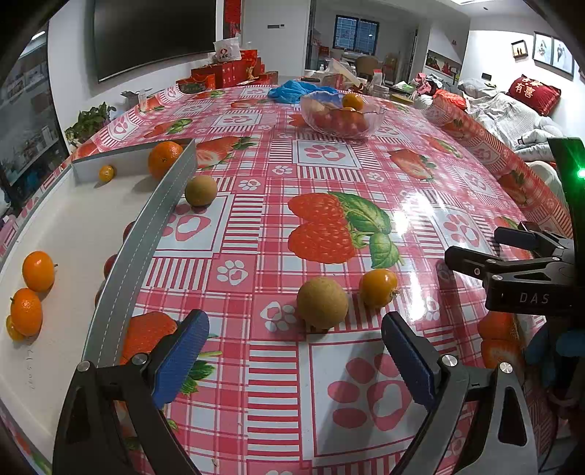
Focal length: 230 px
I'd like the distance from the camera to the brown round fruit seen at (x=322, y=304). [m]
0.106 m

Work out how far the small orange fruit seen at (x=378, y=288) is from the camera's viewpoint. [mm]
116 mm

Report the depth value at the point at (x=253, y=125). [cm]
30.1 cm

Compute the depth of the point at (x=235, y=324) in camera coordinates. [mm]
118 mm

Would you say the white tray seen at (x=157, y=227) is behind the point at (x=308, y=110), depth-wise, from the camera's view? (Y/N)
N

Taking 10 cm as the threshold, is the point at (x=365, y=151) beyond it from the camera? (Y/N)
Y

